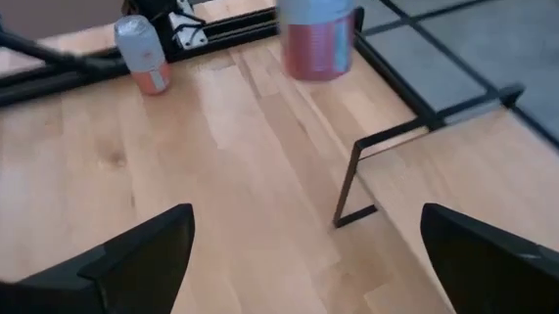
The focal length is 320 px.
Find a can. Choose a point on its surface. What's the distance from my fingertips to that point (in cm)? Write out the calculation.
Where the fingertips would meet: pixel (310, 224), depth ≈ 10.9 cm
Can: pixel (315, 16), depth ≈ 25.1 cm
Forward = object depth − fingertip depth = 25.1 − 10.9 = 14.2 cm
Right of the fingertips ≈ 1.8 cm
Down from the fingertips ≈ -14.1 cm
Distance = √(forward² + right² + down²) = √(14.2² + 1.8² + (-14.1)²) = 20.1 cm
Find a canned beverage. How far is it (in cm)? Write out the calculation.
Pixel: (137, 40)
Edges: (125, 62), (160, 45)
Apparent size = √((160 − 125)² + (62 − 45)²) = 39 px
True size ≈ 6.5 cm
Depth = focal length × true size ÷ apparent size = 320 × 6.5 ÷ 39 = 53.3 cm
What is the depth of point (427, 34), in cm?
204.7
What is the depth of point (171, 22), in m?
0.60
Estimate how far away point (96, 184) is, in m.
0.48
